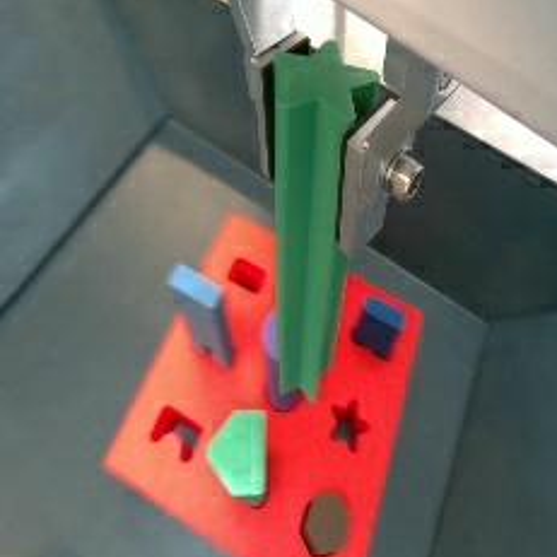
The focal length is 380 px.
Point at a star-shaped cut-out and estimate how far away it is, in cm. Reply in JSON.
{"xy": [348, 425], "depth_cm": 36.8}
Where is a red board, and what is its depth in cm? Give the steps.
Location: (305, 461)
Endpoints: (159, 349), (386, 463)
Size in pixels = sqrt((386 - 159)^2 + (463 - 349)^2) = 254 px
Real size ≈ 22.9 cm
Depth = focal length * real size / size in pixels = 380 * 22.9 / 254 = 34.3 cm
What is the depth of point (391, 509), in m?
0.37
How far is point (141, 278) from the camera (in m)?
0.45
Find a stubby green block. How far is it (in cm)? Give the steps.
Location: (237, 452)
Endpoints: (208, 458), (266, 458)
Size in pixels = 266 - 208 = 58 px
Real size ≈ 3.7 cm
Depth = focal length * real size / size in pixels = 380 * 3.7 / 58 = 24.2 cm
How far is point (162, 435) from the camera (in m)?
0.35
